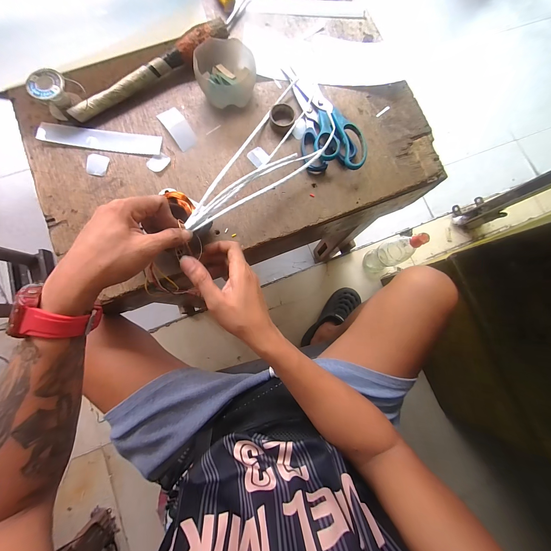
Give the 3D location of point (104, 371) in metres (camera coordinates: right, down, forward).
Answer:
(-0.269, 0.151, 0.376)

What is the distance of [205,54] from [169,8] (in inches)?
3.11

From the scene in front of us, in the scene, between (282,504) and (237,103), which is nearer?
(282,504)

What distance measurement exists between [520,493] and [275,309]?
0.884 metres

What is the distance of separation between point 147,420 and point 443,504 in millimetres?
400

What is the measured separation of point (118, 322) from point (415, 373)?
53.3 centimetres

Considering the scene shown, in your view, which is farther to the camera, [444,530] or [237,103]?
[237,103]

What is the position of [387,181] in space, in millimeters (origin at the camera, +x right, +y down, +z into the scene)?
(188, -158, 403)

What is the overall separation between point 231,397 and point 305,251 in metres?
0.722

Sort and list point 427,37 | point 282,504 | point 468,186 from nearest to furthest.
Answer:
point 282,504 → point 468,186 → point 427,37

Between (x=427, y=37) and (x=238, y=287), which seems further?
(x=427, y=37)

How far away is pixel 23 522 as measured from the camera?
0.213 meters

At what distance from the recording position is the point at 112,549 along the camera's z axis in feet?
2.303

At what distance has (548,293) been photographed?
0.392 meters

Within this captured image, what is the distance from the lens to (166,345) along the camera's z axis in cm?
79.9

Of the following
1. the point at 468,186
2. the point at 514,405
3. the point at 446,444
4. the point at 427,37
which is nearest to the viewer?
the point at 514,405

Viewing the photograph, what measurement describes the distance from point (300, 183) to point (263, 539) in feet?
1.477

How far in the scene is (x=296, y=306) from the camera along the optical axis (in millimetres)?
845

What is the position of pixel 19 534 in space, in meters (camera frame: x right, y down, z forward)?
(-0.219, 0.222, 0.205)

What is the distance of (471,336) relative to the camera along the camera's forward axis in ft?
1.961

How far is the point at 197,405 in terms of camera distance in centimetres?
43.1

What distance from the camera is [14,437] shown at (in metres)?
0.212

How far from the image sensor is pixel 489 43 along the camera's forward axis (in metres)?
1.436
